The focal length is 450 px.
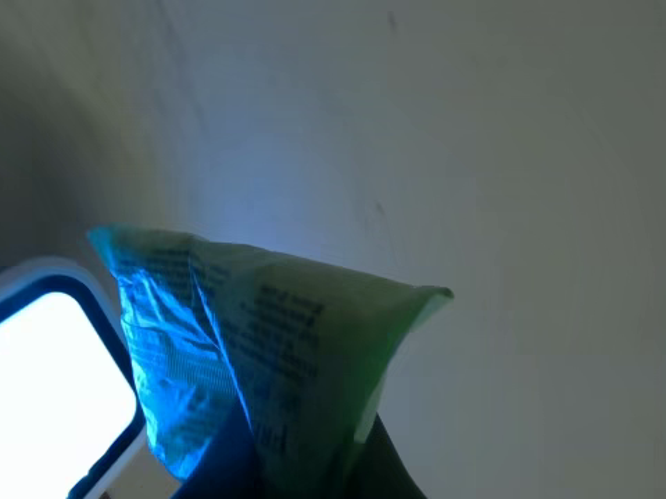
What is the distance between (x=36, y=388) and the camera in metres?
0.147

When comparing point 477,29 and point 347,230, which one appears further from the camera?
point 347,230

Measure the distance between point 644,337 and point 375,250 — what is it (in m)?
0.121

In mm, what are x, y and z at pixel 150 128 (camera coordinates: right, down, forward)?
(-79, -52, 188)

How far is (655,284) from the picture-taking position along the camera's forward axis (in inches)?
7.73

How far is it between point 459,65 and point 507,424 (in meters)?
0.166

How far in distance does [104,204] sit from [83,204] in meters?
0.011

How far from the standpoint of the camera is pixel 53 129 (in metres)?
0.190

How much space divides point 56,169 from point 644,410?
0.291m

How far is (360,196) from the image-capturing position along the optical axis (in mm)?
192

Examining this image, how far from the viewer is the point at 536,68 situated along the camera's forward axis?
17.2 centimetres

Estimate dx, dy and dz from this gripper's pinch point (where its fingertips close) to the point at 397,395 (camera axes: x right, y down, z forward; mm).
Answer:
(39, 37, 129)

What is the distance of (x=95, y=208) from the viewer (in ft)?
0.661

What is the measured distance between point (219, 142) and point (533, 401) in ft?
0.611

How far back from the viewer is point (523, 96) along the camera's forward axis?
176 millimetres

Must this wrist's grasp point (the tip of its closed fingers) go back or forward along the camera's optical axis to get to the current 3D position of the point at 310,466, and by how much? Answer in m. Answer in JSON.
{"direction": "back", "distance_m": 0.034}

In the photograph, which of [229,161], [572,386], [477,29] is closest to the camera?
[477,29]

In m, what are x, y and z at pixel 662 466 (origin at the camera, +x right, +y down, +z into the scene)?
(0.155, 0.102, 0.225)

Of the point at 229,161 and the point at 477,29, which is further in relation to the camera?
the point at 229,161

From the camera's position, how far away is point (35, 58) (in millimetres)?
181

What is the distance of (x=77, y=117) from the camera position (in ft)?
0.617

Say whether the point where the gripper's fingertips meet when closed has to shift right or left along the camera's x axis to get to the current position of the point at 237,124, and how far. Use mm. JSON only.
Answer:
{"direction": "left", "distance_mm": 31}

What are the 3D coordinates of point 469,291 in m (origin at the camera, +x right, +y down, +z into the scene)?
(0.059, 0.019, 0.203)

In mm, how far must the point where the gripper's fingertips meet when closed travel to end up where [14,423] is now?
109

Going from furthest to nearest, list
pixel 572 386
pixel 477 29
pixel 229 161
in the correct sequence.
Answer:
1. pixel 572 386
2. pixel 229 161
3. pixel 477 29

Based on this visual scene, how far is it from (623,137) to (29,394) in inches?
9.22
